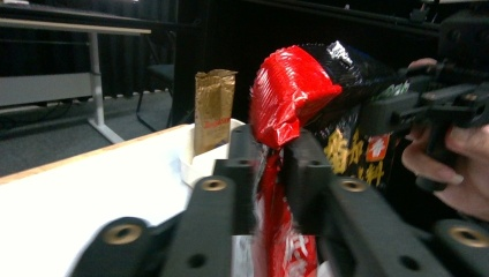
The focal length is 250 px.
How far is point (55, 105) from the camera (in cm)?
197.7
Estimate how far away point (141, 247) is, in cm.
5.3
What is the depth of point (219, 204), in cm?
6.3
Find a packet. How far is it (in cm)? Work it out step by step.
Position in the image: (215, 82)
Opposite edges: (214, 148), (215, 70)
Span in the image = √((215 - 214)² + (148 - 70)²) = 78 px
True span ≈ 14.0 cm
Distance = focal length · true span / span in the image = 250 · 14.0 / 78 = 44.9 cm
